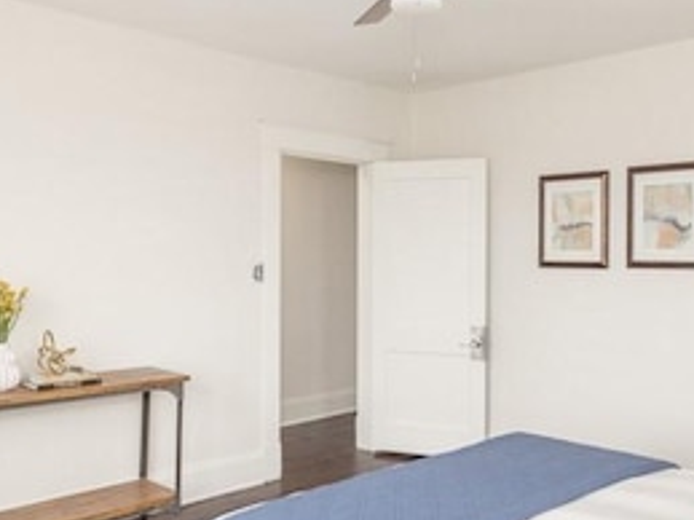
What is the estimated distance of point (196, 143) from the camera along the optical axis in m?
4.39

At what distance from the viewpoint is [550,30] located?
392 centimetres

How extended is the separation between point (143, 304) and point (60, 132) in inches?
38.1

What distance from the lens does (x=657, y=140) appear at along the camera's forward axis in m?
4.14

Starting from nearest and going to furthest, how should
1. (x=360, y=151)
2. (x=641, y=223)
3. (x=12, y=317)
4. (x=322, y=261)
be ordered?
(x=12, y=317) < (x=641, y=223) < (x=360, y=151) < (x=322, y=261)

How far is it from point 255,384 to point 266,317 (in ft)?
1.34

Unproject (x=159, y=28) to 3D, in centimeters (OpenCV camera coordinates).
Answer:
(-96, -121, 410)

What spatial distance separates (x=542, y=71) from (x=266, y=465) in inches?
117

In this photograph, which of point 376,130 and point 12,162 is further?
point 376,130

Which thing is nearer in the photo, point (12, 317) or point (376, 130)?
point (12, 317)

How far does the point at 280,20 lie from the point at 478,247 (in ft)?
6.30

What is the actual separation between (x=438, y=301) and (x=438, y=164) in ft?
2.97

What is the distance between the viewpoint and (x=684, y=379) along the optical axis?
13.1ft

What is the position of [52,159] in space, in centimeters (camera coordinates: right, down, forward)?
(-141, -49, 387)

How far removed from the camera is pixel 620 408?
4.28m

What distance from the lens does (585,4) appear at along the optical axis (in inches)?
137

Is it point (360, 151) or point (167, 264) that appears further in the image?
point (360, 151)

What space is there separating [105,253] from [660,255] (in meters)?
2.97

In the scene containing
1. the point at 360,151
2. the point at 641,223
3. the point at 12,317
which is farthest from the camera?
the point at 360,151

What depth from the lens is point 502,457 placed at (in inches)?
105

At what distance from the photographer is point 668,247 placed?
4.07 meters

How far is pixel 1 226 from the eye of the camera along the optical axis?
146 inches

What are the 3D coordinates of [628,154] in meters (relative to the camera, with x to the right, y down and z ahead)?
(1.64, -0.61, 4.28)
